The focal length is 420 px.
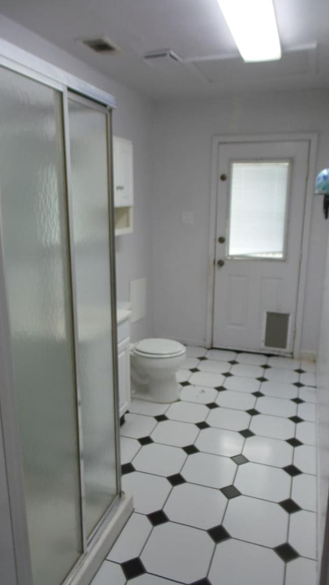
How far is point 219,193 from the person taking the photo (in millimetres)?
4308

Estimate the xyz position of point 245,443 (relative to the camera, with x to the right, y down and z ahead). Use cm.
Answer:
(56, 104, 290)

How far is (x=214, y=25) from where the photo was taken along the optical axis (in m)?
2.39

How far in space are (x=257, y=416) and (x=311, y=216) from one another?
1994 millimetres

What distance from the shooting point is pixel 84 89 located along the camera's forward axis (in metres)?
1.55

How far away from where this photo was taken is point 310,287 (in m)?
4.20

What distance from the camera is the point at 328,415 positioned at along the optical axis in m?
2.31

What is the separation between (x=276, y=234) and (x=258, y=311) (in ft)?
2.69

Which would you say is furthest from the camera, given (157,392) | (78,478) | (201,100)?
(201,100)

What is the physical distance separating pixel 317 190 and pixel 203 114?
1876mm

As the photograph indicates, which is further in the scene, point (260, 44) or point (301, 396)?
point (301, 396)

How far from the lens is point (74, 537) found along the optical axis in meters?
1.76

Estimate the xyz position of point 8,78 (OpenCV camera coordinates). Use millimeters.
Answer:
(-443, -606, 1193)

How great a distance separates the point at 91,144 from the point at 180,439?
2.09 meters

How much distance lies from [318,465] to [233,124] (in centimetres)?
314

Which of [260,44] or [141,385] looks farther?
[141,385]

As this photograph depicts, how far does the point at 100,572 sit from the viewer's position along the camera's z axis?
1907mm

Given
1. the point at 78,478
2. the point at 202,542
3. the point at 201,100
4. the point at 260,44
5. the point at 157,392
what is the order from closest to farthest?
1. the point at 78,478
2. the point at 202,542
3. the point at 260,44
4. the point at 157,392
5. the point at 201,100

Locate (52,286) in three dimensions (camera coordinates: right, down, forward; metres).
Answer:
(-0.39, -0.02, 1.47)

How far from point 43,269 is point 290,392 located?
2850 millimetres

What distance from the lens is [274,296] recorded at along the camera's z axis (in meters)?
4.34

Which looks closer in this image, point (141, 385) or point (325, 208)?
point (325, 208)

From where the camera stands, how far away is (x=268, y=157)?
4080mm
